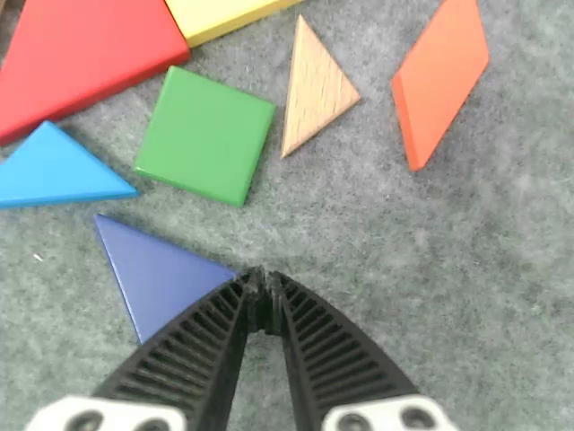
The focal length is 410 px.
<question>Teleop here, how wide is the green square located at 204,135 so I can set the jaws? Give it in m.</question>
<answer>0.035 meters</answer>
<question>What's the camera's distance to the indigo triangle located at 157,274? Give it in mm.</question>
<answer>122 millimeters</answer>
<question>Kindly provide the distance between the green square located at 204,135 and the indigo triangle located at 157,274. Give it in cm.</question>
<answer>4.5 centimeters</answer>
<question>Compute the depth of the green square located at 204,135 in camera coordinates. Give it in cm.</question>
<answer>12.7 centimeters</answer>
